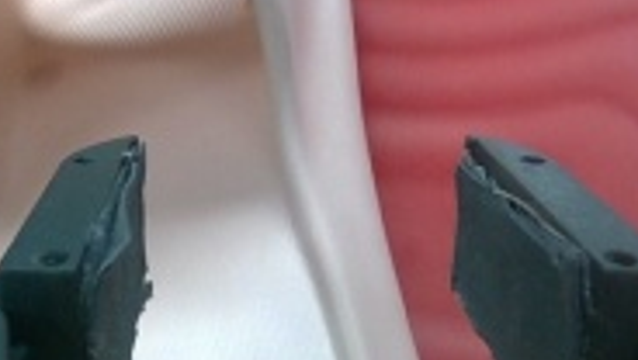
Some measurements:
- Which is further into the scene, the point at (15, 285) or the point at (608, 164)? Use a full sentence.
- Looking at the point at (15, 285) and the point at (608, 164), the one further back is the point at (608, 164).
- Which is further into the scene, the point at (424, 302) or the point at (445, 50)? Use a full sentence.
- Looking at the point at (424, 302) and the point at (445, 50), the one further back is the point at (445, 50).
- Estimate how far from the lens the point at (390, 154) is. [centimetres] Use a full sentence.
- The distance between the camera and the point at (390, 154) comes out to 19.6 cm.
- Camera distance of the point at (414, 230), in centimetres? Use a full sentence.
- From the viewpoint of this photo, the point at (414, 230) is 18.6 cm away.
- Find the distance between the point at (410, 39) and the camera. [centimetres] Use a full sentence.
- Looking through the camera, the point at (410, 39) is about 21.0 cm away.
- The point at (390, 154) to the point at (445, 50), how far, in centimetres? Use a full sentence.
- In the real scene, the point at (390, 154) and the point at (445, 50) are separated by 3.4 cm, point to point.
